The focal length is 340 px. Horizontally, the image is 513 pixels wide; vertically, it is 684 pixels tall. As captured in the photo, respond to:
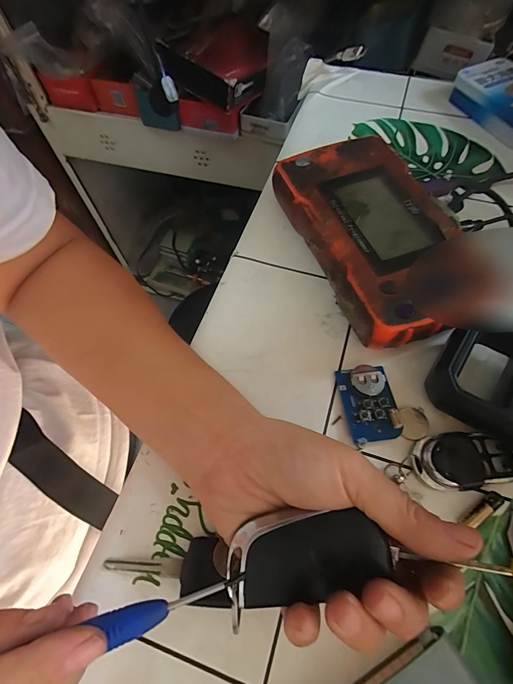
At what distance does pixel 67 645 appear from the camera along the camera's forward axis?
119 millimetres

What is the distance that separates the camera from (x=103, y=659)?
6.35 inches

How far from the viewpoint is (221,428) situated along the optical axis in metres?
0.165

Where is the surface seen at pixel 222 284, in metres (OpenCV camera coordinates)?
(-0.026, -0.045, 0.264)

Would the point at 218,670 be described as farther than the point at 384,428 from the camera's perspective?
No

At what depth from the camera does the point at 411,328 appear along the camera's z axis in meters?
0.202

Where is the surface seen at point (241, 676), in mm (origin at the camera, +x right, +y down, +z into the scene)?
(-7, 157, 160)

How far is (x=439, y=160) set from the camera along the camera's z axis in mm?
318

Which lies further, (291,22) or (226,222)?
(226,222)

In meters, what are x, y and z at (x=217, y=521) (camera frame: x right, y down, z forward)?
(-0.018, 0.082, 0.156)

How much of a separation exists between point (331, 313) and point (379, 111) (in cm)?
26.4

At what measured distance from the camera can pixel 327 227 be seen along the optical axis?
23.8 cm

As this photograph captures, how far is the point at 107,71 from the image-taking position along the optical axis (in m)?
0.593

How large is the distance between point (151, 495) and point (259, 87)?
0.590m

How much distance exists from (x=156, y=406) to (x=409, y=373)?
163 mm

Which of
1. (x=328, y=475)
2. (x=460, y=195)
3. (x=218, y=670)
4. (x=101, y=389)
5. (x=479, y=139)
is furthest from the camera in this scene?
(x=479, y=139)

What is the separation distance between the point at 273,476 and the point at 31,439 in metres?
0.212

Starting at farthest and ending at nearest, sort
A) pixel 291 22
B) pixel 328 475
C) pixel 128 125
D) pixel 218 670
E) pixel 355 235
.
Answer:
pixel 128 125 → pixel 291 22 → pixel 355 235 → pixel 218 670 → pixel 328 475

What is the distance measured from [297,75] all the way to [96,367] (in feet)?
1.793

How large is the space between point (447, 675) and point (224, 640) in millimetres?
100

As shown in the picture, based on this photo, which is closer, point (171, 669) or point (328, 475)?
point (328, 475)

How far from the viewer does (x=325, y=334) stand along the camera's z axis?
0.242 meters

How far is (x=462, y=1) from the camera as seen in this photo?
472mm
